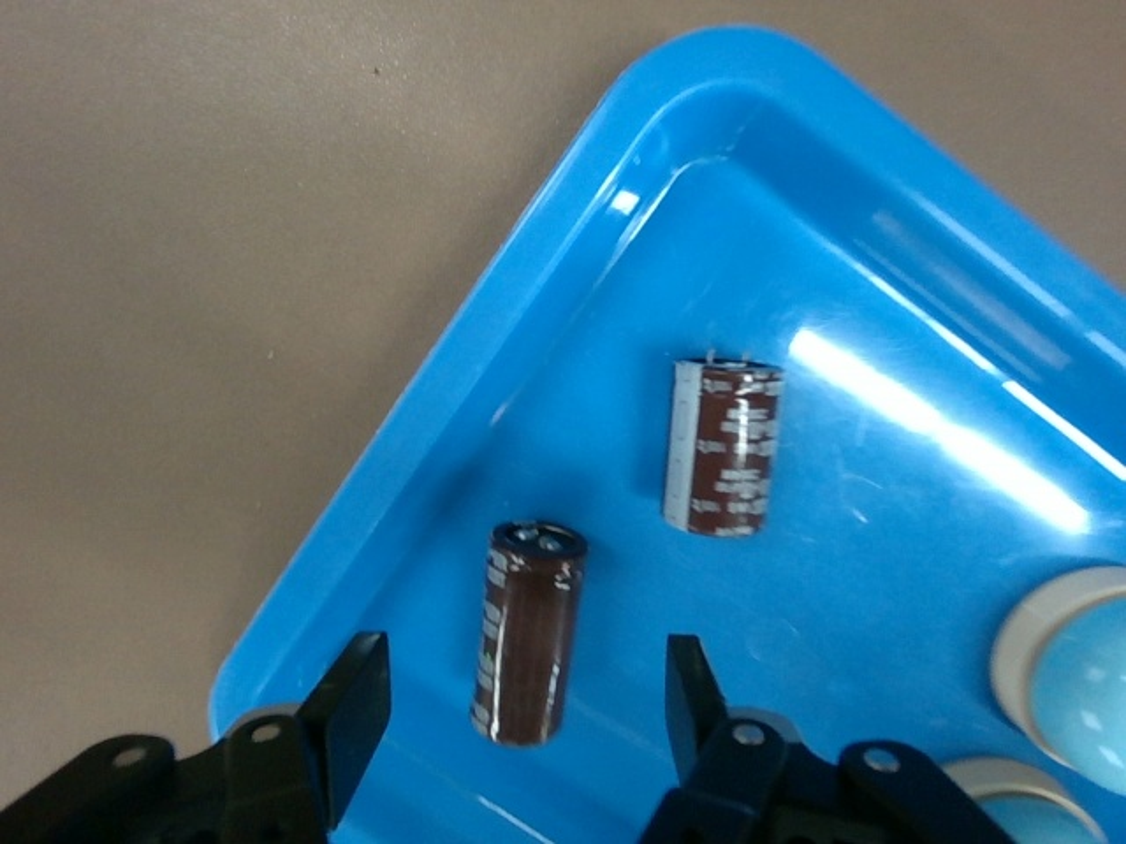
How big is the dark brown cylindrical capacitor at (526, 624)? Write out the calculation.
Actual size ≈ 6.6 cm
Endpoints: (508, 745), (542, 522)
Size in pixels = √((542 - 508)² + (745 - 522)²) = 226 px
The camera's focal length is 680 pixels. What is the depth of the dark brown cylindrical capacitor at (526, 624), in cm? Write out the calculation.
Depth = focal length × actual size / size in pixels = 680 × 6.6 / 226 = 19.9 cm
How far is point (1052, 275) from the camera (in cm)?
16.5
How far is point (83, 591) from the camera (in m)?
0.23
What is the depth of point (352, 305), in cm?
20.8
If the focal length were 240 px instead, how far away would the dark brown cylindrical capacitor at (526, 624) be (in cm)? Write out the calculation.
Depth = focal length × actual size / size in pixels = 240 × 6.6 / 226 = 7.0 cm
